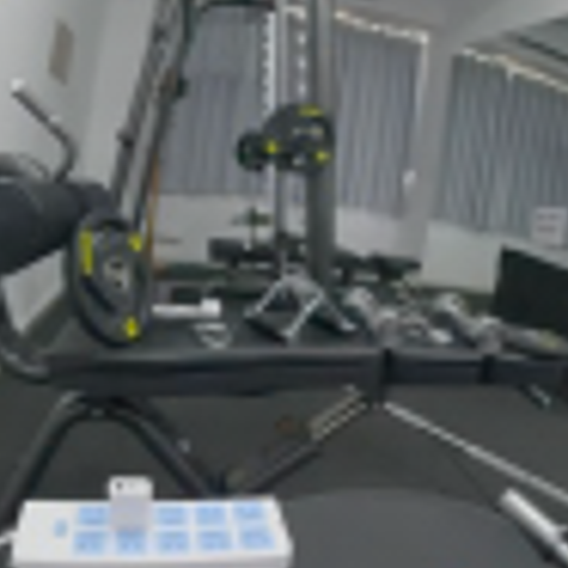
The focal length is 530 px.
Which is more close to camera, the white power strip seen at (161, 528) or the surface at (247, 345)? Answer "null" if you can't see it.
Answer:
the white power strip seen at (161, 528)
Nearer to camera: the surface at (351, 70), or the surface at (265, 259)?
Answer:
the surface at (265, 259)
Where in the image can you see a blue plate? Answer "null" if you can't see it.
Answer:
null
